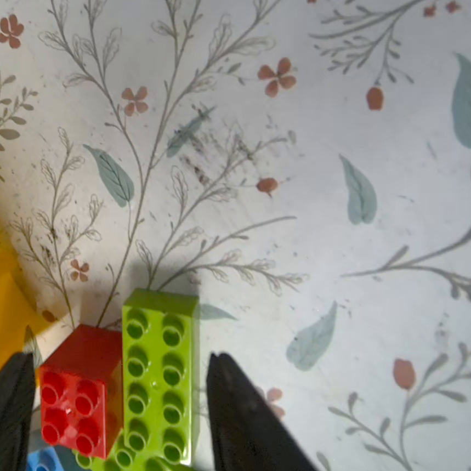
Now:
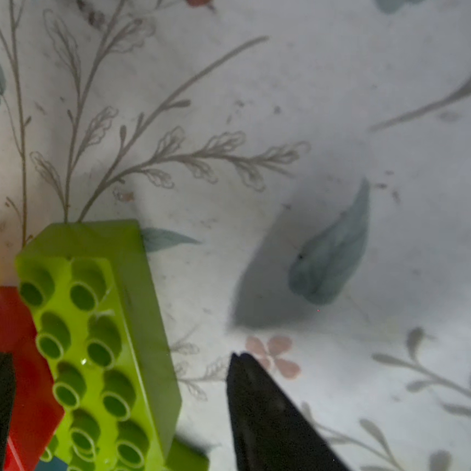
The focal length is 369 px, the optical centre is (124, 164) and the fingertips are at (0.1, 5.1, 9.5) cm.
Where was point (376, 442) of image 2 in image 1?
[325, 469]
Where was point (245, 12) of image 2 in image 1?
[287, 202]
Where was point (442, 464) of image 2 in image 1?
out of view
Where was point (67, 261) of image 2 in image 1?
[161, 313]
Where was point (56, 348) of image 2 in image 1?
[140, 369]
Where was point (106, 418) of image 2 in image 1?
[158, 426]
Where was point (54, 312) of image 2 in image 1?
[140, 345]
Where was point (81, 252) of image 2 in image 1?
[172, 310]
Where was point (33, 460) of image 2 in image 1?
[109, 447]
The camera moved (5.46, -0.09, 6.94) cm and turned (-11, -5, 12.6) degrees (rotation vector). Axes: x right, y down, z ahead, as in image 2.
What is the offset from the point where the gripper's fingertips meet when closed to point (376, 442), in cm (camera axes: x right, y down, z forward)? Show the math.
Match in image 1: (325, 469)
Lens distortion: small, but non-square pixels can throw off triangulation
Estimated depth ≈ 9.8 cm
Right of the camera ≈ 6.7 cm
Down from the camera ≈ 6.9 cm
Offset = (right, down, depth) − fingertips = (6.7, 6.9, 9.8) − (0.1, 5.1, 9.5) = (6.6, 1.8, 0.3) cm
Would closing now pinch that exact spot? no
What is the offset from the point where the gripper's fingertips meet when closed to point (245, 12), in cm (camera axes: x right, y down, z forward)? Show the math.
Match in image 1: (287, 202)
Lens distortion: small
Without the rotation = (287, 202) rotated by (11, 5, -12.6) degrees = (325, 89)
Disparity in x = 325 − 245 = 80 px
Pixels from centre = 325 − 124 = 201 px
Depth = (focal length × move right − pixels from centre × move ahead) / disparity = (369 × 5.46 − 201 × 6.94) / 80 = (2014.74 − 1394.94) / 80 = 619.8 / 80 = 7.7 cm
Right of the camera ≈ 2.6 cm
Down from the camera ≈ -3.0 cm
Offset = (right, down, depth) − fingertips = (2.6, -3.0, 7.7) − (0.1, 5.1, 9.5) = (2.5, -8.1, -1.8) cm
Would closing now pinch that exact spot? no
